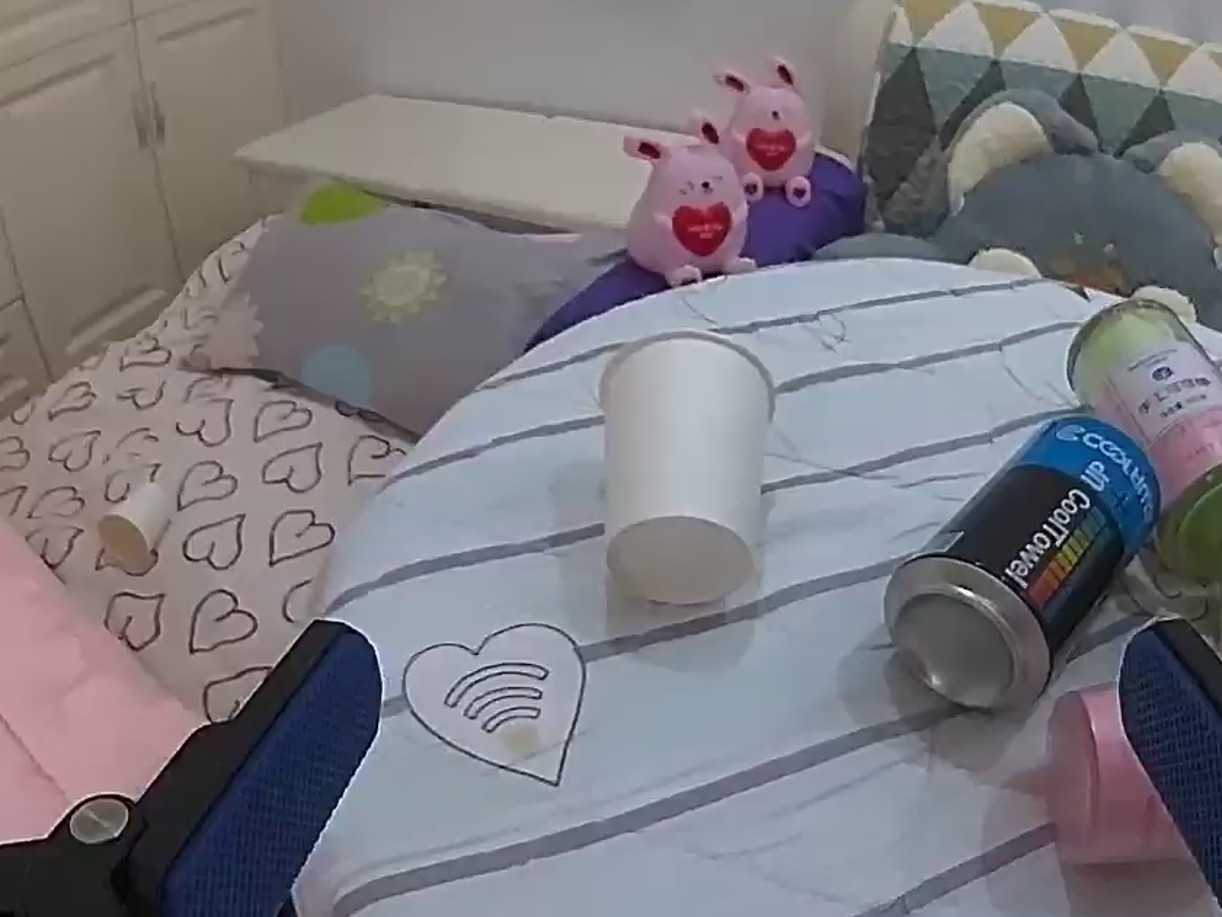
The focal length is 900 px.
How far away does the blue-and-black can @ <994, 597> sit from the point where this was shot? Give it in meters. roughly 0.26 meters
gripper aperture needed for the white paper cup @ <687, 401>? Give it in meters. roughly 0.06 meters
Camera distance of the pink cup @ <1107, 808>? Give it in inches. roughly 8 inches
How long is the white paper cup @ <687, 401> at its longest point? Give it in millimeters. roughly 104 millimeters
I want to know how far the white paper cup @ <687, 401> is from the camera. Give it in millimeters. roughly 327 millimeters
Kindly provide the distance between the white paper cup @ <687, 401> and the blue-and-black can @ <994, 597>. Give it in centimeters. roughly 13 centimeters
